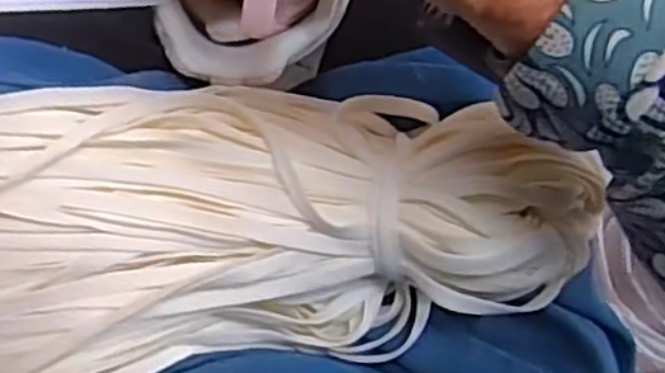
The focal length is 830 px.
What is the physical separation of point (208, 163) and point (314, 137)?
4.9 centimetres

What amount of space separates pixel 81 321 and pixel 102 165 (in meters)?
0.067

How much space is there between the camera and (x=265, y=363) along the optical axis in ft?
1.237

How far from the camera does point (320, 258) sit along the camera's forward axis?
1.198 feet

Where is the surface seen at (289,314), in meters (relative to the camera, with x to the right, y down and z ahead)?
(-0.020, 0.059, 0.394)

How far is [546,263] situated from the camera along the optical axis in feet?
1.154

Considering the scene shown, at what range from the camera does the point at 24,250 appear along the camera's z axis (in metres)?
0.360

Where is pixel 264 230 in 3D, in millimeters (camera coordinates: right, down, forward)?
(-29, 18, 361)

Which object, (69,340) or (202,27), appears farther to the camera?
(202,27)

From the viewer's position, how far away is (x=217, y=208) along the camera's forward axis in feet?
1.198

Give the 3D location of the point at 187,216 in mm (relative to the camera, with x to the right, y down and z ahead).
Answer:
(-64, 13, 366)

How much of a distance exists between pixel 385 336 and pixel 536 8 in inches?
8.08

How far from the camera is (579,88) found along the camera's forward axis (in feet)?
0.793

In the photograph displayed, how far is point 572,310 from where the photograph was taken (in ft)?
1.360

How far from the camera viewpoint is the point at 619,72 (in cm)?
23.5

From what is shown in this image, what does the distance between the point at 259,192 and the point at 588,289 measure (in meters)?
0.175

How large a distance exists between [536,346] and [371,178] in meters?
0.118

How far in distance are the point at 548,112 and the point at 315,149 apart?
0.457 ft

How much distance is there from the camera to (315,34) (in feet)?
1.390

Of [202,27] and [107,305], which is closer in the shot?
[107,305]

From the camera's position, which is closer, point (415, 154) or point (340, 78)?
point (415, 154)
